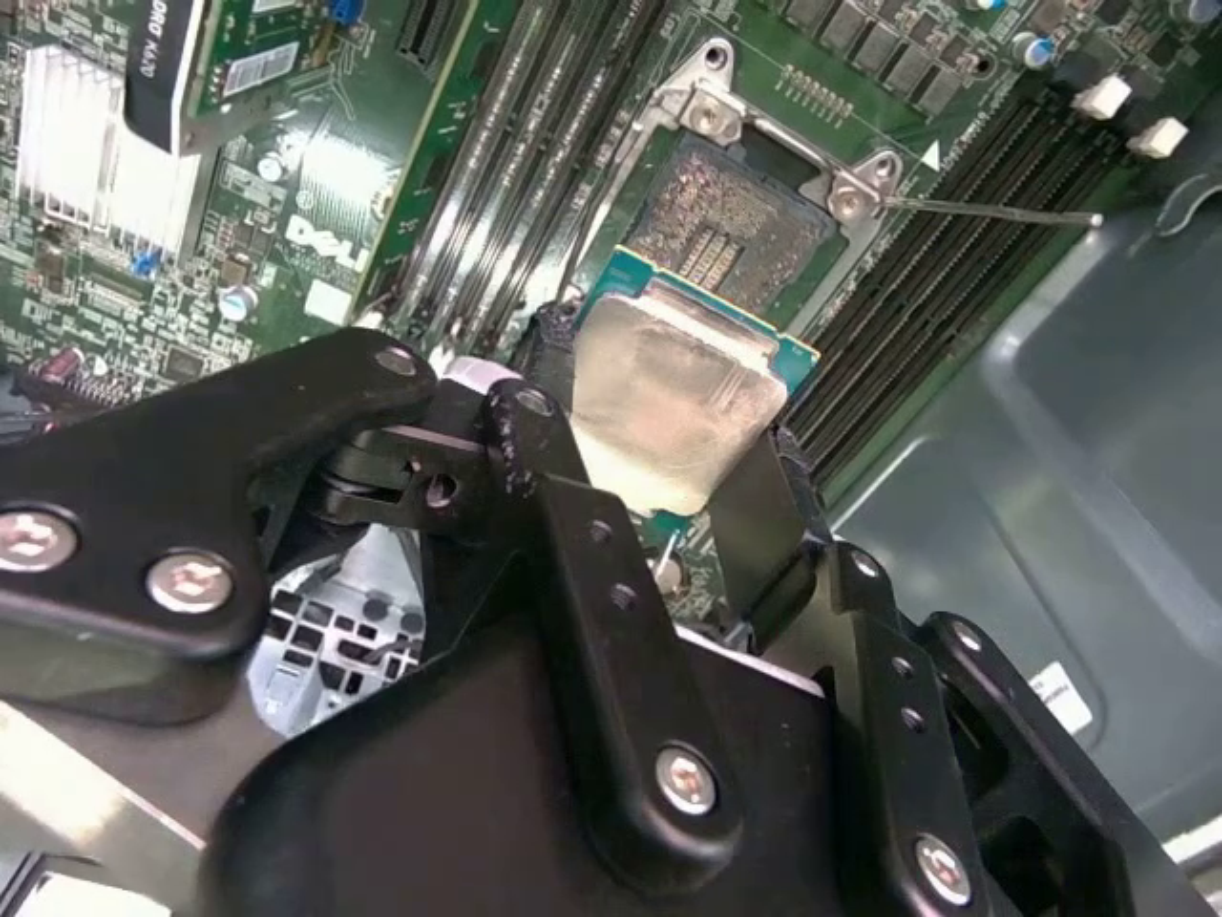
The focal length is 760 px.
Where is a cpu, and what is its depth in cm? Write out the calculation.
Pixel: (674, 363)
Edges: (574, 346), (751, 444)
Span in the image = sqrt((751 - 574)**2 + (444 - 346)**2) = 202 px
Real span ~ 4.1 cm
Depth = focal length * real span / span in the image = 760 * 4.1 / 202 = 15.4 cm
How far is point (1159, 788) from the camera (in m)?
0.140
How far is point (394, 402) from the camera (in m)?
0.098
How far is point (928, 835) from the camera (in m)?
0.069
